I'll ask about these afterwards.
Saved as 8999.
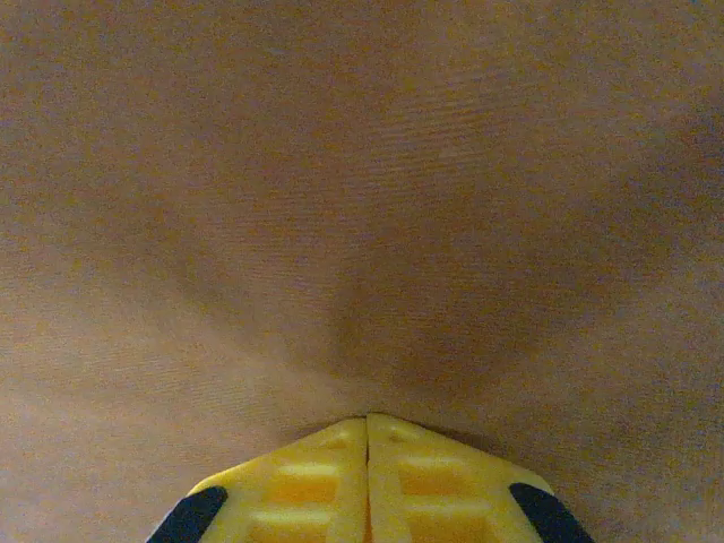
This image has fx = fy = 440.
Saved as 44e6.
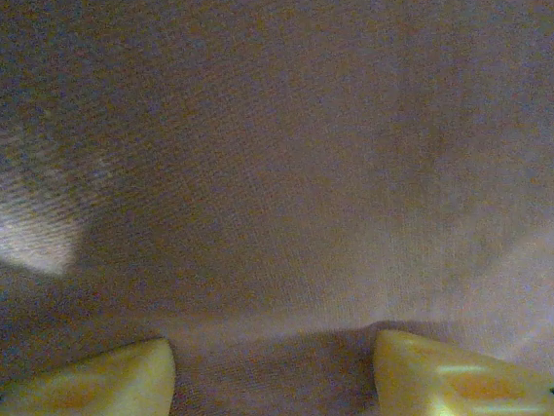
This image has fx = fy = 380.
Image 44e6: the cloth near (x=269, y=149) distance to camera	69 mm
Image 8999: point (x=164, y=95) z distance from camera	71 mm
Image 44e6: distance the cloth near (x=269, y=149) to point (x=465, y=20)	41 mm
